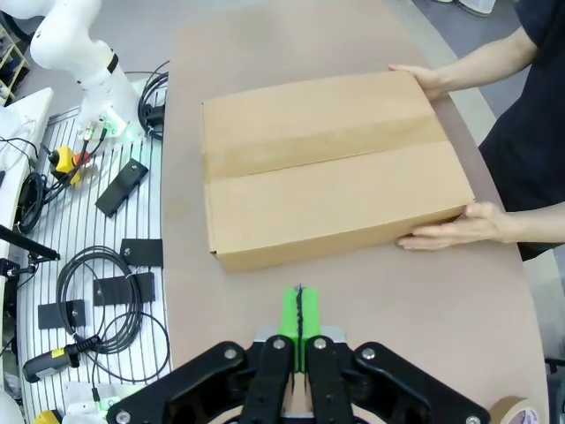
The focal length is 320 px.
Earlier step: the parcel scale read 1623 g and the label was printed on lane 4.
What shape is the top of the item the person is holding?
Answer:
Its top is a rectangle.
I'd like the distance from the camera to the spot at (504, 220). (Unit: inches)
Answer:
14.8
The cardboard box at (328, 163) is less than 7 inches from camera, true?
Answer:
no
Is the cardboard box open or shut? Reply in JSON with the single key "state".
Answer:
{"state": "shut"}
How much depth separates the tape roll at (516, 411) from the spot at (117, 378)? (Unit: inches)
Answer:
8.6
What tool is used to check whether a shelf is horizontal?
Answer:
A spirit level
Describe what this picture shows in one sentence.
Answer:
A person in dark clothing has both hands on a brown cardboard box on a work table, with a white robot arm and coiled black cables to the left and a black gripper with green tips in the foreground.
Camera distance of the spot at (400, 338)? (Unit: inches)
Answer:
16.2
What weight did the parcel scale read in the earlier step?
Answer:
The parcel scale read 1623 g.
